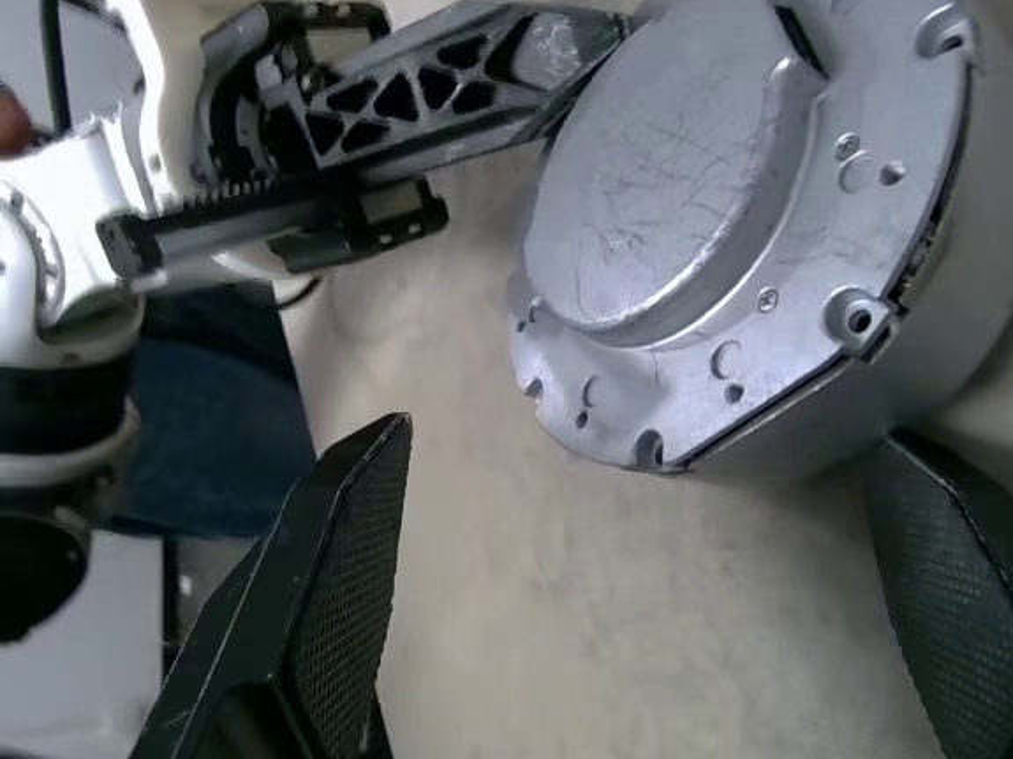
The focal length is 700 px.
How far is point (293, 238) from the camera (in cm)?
15.2
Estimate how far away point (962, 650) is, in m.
0.072
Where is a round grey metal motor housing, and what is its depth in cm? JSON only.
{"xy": [784, 240], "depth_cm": 8.4}
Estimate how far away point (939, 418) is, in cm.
9.6
